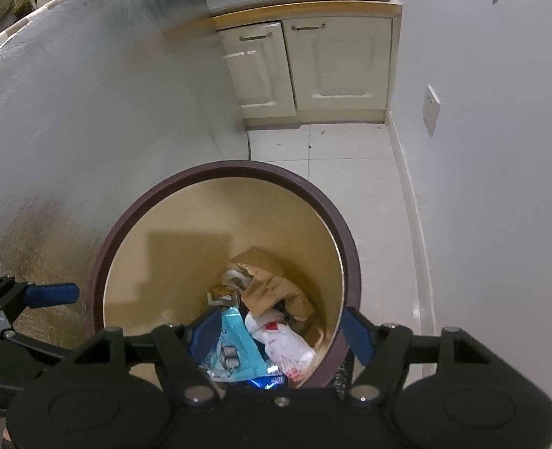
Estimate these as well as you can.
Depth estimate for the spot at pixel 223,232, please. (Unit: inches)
14.0 in.
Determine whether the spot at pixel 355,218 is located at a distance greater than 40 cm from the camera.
Yes.
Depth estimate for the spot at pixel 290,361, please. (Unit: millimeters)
322 mm.
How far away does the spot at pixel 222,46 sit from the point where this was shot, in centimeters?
76.4 cm.
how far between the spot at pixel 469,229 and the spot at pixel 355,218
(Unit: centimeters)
41.6 cm.
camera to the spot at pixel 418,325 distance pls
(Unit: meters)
0.619 m.
